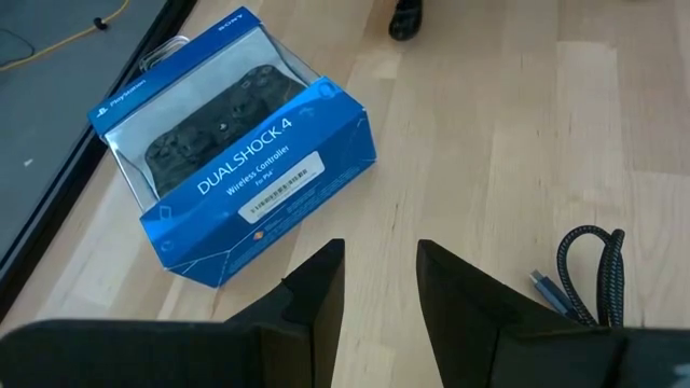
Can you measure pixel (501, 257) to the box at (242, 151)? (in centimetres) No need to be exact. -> 20 cm
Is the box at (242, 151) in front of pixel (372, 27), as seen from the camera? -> yes
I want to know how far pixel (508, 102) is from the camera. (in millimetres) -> 306 mm
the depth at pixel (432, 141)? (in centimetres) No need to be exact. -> 30 cm
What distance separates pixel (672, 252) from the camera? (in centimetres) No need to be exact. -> 23 cm
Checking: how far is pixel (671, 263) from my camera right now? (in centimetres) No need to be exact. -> 23 cm
